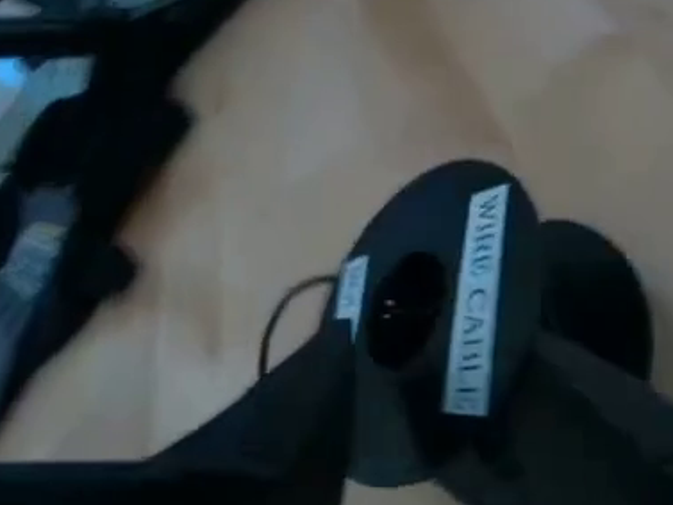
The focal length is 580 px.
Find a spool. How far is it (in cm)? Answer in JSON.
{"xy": [427, 391], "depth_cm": 9.5}
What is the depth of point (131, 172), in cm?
33.1
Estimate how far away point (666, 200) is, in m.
0.131
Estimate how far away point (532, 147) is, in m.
0.164
